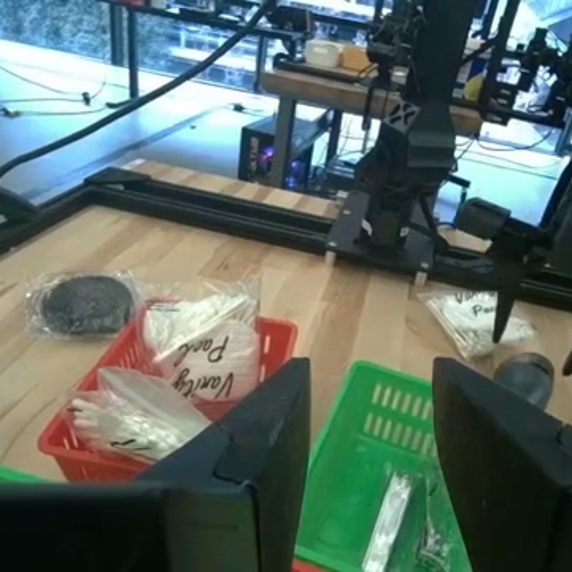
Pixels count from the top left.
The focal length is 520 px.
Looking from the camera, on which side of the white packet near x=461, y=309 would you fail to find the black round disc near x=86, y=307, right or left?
right
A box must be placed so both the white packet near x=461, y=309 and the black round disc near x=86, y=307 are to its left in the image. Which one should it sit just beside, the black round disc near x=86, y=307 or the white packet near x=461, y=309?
the white packet
